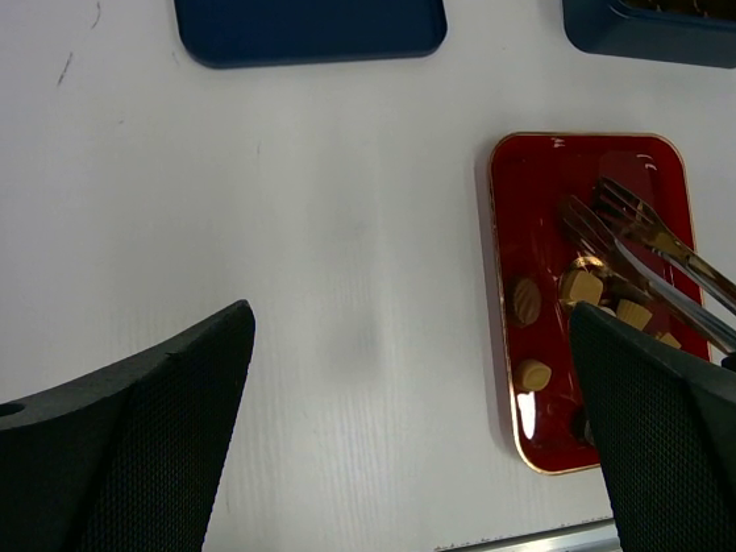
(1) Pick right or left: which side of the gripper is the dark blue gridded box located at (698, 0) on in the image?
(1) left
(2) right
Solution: 2
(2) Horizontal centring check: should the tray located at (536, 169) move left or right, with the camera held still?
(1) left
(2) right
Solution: 1
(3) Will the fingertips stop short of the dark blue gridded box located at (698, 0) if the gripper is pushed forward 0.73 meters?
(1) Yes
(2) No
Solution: 2
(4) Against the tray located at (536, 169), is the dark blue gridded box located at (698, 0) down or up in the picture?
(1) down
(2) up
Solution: 2
